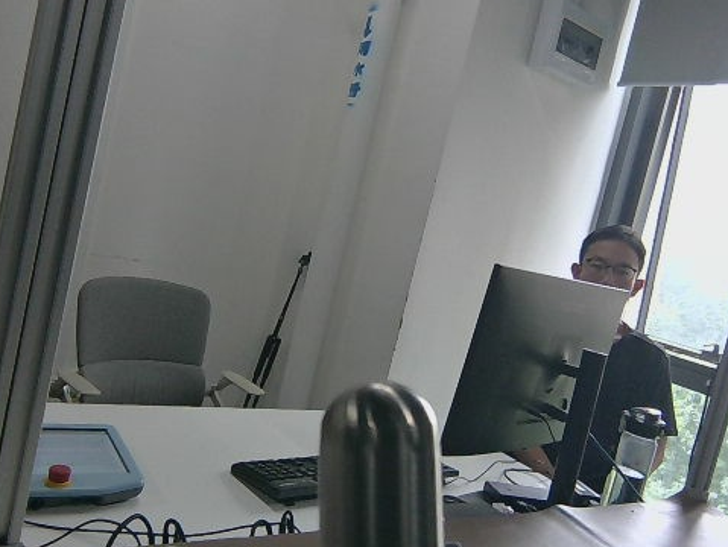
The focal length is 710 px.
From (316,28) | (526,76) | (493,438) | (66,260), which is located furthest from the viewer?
(316,28)

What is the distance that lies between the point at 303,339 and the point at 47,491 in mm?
1869

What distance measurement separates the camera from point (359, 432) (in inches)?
4.39

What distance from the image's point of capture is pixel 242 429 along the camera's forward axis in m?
1.423

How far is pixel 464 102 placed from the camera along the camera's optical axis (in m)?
2.479

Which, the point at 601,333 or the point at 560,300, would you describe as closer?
the point at 560,300

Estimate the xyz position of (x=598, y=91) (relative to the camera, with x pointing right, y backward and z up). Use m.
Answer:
(0.939, -2.901, 0.730)

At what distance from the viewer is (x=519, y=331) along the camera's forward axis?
1.177 m

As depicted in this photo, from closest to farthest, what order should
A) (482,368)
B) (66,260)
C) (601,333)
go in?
(66,260)
(482,368)
(601,333)

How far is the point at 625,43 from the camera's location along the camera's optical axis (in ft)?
9.557

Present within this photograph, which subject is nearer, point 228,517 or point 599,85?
point 228,517

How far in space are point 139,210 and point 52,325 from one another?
2.128 meters

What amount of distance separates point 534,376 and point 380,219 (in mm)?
1461

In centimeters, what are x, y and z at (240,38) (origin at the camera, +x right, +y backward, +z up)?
(-47.2, -270.5, 90.0)

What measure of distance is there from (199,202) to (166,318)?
696 mm

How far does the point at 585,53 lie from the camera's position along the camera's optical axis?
8.961 feet

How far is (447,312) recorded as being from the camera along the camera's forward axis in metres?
2.653

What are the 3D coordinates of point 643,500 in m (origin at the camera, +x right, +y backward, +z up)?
(0.510, -1.310, -0.416)

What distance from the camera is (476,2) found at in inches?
95.57

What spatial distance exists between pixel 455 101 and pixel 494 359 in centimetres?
149.8

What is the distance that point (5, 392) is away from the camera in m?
0.573

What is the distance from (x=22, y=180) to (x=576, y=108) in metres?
2.617

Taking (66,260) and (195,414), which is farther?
(195,414)
